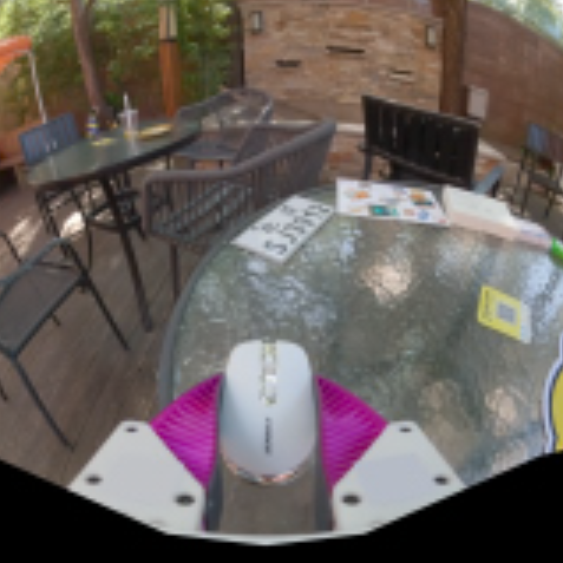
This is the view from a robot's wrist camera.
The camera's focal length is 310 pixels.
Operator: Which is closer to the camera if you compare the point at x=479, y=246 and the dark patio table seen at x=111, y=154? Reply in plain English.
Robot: Of the point at x=479, y=246 and the dark patio table seen at x=111, y=154, the one in front from the camera's view is the point at x=479, y=246.
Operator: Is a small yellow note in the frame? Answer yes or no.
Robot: yes
